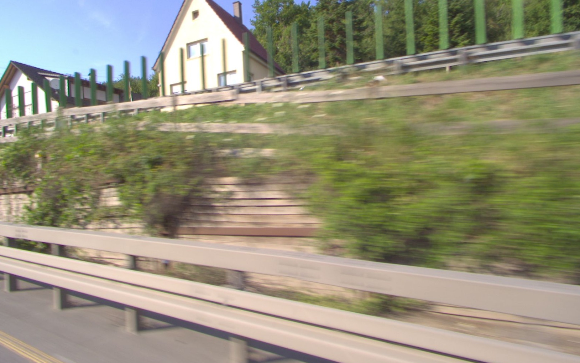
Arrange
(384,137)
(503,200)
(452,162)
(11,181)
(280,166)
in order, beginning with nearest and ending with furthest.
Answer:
(503,200)
(452,162)
(384,137)
(280,166)
(11,181)

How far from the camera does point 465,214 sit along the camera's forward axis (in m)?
3.41

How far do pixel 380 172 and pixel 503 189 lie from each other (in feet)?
3.94

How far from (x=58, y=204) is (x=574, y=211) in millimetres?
7947

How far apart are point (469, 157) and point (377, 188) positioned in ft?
3.20

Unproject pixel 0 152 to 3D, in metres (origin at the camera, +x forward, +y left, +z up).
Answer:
(7.34, 6.27, 0.61)

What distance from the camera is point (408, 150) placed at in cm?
423

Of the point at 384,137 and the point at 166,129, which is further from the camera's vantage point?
the point at 166,129

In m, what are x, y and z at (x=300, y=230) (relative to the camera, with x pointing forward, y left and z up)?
(4.44, -0.13, -0.59)

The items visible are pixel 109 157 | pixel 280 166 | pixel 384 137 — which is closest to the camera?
pixel 384 137

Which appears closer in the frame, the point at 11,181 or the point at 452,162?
the point at 452,162

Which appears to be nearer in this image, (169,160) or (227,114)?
(169,160)

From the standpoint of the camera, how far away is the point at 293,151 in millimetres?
4607

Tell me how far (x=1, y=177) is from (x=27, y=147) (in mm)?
1427

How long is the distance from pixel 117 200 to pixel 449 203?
535 centimetres

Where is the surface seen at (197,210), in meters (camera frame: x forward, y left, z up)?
(5.23, 1.40, -0.42)

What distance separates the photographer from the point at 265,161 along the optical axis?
4801 millimetres

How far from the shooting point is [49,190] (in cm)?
699

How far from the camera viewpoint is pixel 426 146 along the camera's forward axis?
13.2ft

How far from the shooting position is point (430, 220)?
139 inches

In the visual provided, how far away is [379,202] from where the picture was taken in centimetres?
386

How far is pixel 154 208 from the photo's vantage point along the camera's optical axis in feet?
17.6

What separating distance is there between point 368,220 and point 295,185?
105 centimetres
